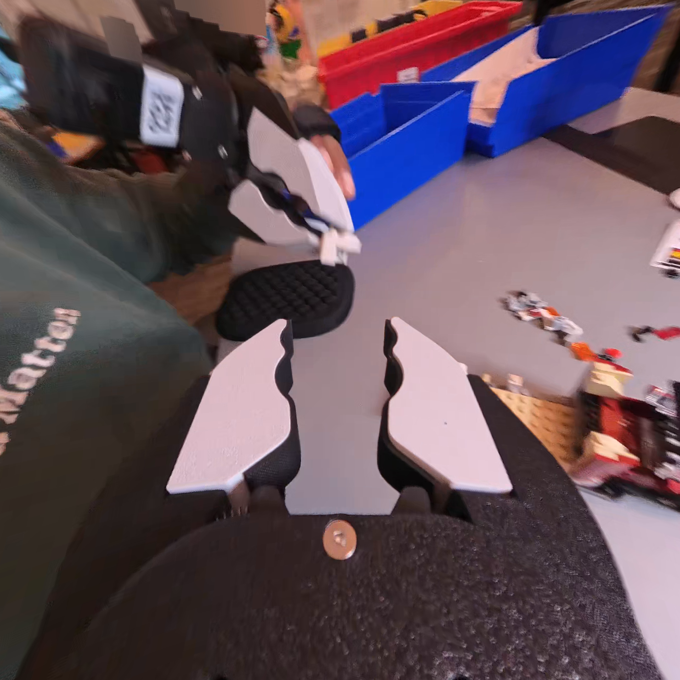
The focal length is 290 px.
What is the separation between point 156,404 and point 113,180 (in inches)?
10.87

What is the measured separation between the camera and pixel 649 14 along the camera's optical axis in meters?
0.428

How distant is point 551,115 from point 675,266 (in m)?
0.347

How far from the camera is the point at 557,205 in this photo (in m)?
0.363

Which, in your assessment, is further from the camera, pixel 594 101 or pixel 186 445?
pixel 594 101

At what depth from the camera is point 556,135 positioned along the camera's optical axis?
1.537 ft

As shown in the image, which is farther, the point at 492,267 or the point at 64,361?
the point at 492,267

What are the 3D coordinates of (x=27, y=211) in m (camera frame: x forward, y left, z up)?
(0.227, 0.249, 0.102)

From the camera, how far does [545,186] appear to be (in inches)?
15.50

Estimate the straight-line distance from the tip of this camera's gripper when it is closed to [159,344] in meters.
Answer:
0.216

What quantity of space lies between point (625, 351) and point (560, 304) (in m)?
0.064

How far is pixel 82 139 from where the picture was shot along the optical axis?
97.46 inches

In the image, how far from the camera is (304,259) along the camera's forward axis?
435 mm

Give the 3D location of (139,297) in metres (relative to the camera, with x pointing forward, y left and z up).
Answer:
(0.281, 0.198, 0.042)

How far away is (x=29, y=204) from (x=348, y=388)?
31.2 centimetres

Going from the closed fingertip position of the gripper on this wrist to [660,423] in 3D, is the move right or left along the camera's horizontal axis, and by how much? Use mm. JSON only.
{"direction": "right", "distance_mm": 186}

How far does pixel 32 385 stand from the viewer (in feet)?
0.592

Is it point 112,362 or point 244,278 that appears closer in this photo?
point 112,362

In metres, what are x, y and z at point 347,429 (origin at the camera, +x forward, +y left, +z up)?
(0.253, -0.007, -0.080)

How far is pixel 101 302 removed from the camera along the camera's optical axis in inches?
9.44

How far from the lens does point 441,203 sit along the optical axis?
0.433m

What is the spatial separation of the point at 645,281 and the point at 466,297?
155 mm

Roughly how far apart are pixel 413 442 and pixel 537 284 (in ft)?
0.997

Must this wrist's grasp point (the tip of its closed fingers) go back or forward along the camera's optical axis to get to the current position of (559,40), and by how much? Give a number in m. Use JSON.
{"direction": "forward", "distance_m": 0.397}

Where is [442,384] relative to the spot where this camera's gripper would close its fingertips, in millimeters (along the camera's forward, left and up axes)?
(-56, -32, -22)

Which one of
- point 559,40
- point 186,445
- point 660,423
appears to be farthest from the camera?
point 559,40

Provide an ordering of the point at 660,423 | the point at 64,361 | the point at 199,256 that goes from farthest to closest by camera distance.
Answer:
the point at 199,256 → the point at 64,361 → the point at 660,423
